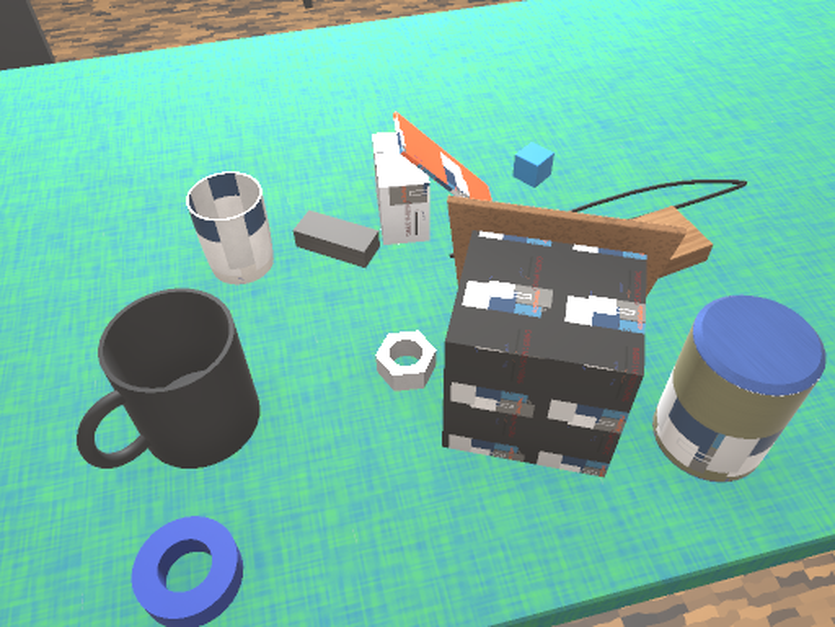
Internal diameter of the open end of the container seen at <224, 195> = 5.5cm
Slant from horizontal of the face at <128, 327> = 90°
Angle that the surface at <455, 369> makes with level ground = 90°
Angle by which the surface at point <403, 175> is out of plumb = 90°
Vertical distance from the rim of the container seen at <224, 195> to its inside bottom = 7.1cm
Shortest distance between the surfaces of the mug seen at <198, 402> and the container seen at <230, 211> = 8.5cm
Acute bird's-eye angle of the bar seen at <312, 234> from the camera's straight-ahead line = 66°
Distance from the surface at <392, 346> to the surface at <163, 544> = 20.2cm
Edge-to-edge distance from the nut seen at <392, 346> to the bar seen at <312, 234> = 9.1cm
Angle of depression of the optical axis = 49°
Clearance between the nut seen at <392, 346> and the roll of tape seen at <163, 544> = 15.1cm
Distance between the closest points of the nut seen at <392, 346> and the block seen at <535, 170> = 21.8cm
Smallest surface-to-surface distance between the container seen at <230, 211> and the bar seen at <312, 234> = 2.0cm
